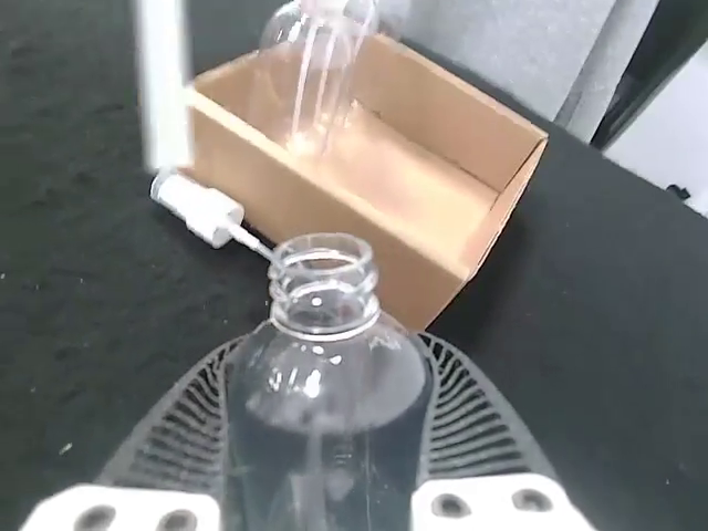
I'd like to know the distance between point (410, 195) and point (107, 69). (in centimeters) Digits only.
20.2
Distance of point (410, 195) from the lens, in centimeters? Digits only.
31.4
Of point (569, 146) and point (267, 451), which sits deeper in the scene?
point (569, 146)
